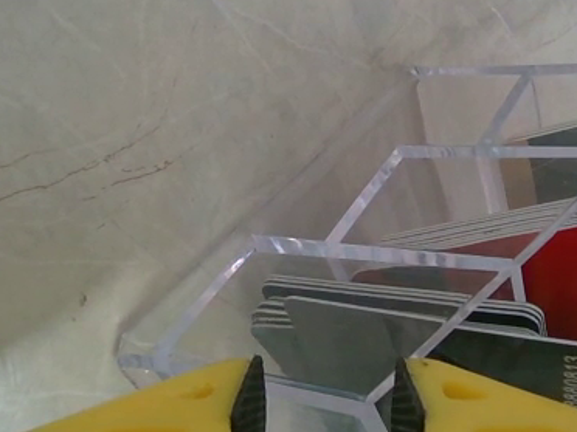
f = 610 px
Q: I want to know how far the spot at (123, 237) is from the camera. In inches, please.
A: 4.2 inches or so.
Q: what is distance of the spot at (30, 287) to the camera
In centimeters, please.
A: It's about 9.9 centimeters away.
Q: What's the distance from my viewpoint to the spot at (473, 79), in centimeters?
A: Its depth is about 16.8 centimeters.
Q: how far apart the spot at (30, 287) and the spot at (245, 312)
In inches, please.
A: 1.8 inches or so.
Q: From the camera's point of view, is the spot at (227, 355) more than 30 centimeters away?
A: No
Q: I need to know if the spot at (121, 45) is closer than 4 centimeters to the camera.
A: No
